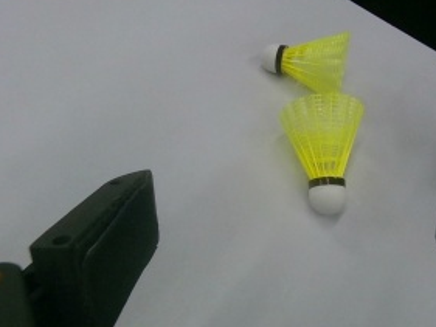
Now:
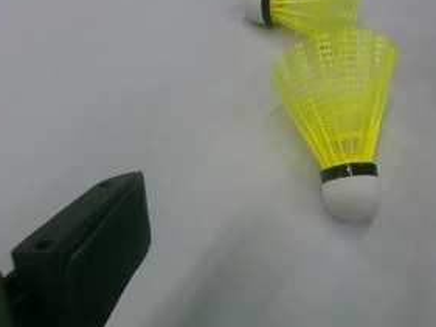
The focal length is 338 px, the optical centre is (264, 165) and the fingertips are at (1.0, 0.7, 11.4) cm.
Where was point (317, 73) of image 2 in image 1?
[311, 118]
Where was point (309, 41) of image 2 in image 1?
[308, 96]
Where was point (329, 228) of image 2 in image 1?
[311, 219]
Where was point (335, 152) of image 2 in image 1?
[319, 169]
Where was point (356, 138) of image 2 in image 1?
[333, 161]
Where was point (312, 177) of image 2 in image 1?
[302, 184]
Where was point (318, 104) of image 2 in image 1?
[311, 137]
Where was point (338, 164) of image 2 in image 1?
[320, 176]
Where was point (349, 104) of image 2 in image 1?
[330, 139]
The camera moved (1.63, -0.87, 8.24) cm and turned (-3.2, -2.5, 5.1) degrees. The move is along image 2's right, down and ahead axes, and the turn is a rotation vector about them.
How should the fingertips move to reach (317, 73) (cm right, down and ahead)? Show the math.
Same point in image 1: (311, 118)
Lens distortion: small
Without the rotation = (311, 118) rotated by (3.2, 2.5, -5.1) degrees = (321, 93)
Disparity in y = 93 - 73 = 20 px
Pixels from centre = 93 - 165 = -72 px
Depth = (focal length * move down - pixels from centre * move ahead) / disparity = (338 * (-0.87) - (-72) * 8.24) / 20 = (-294.06 - (-593.28)) / 20 = 299.22 / 20 = 15.0 cm
Right of the camera = (x - centre x) * depth / focal length = (317 - 264) * 15.0 / 338 = 2.4 cm
Down from the camera = (y - centre y) * depth / focal length = (73 - 165) * 15.0 / 338 = -4.1 cm
From the fingertips = (right, down, depth) - fingertips = (2.4, -4.1, 15.0) - (1.0, 0.7, 11.4) = (1.4, -4.8, 3.6) cm
If I closed now, would that point be between the fingertips? no
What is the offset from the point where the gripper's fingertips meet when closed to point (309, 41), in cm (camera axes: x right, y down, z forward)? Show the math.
Same point in image 1: (308, 96)
Lens distortion: small
Without the rotation = (308, 96) rotated by (3.2, 2.5, -5.1) degrees = (316, 71)
Disparity in y = 71 - 41 = 30 px
Pixels from centre = 71 - 165 = -94 px
Depth = (focal length * move down - pixels from centre * move ahead) / disparity = (338 * (-0.87) - (-94) * 8.24) / 30 = (-294.06 - (-774.56)) / 30 = 480.5 / 30 = 16.0 cm
Right of the camera = (x - centre x) * depth / focal length = (309 - 264) * 16.0 / 338 = 2.1 cm
Down from the camera = (y - centre y) * depth / focal length = (41 - 165) * 16.0 / 338 = -5.9 cm
From the fingertips = (right, down, depth) - fingertips = (2.1, -5.9, 16.0) - (1.0, 0.7, 11.4) = (1.1, -6.6, 4.6) cm
If I closed now, would that point be between the fingertips? no
